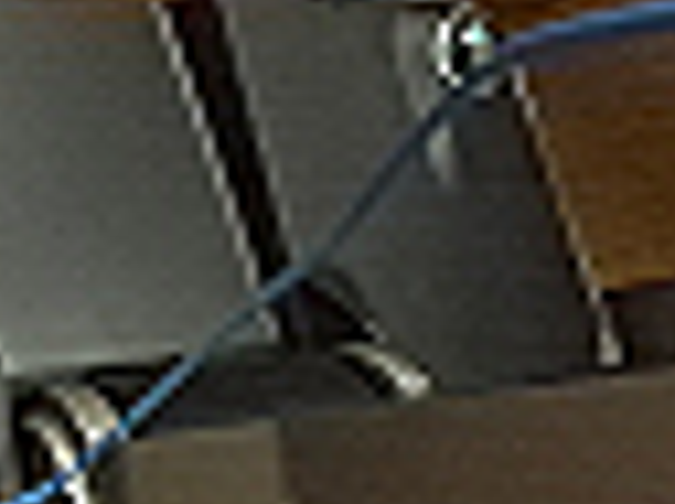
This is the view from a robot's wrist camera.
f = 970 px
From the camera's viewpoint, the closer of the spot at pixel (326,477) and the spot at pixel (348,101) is the spot at pixel (326,477).
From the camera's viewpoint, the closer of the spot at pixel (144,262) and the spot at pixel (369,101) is the spot at pixel (144,262).
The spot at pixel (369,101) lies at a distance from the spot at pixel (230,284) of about 155 millimeters.
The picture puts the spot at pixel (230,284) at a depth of 553 millimeters.
